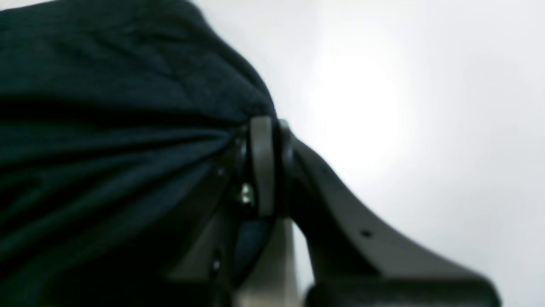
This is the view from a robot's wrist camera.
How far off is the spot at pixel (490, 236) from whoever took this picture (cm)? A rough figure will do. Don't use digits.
Eleven centimetres
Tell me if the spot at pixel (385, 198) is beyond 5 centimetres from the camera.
Yep
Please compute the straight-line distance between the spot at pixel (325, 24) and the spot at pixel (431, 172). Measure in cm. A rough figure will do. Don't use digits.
Nine centimetres
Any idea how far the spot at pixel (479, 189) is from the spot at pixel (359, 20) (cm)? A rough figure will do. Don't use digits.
Ten centimetres
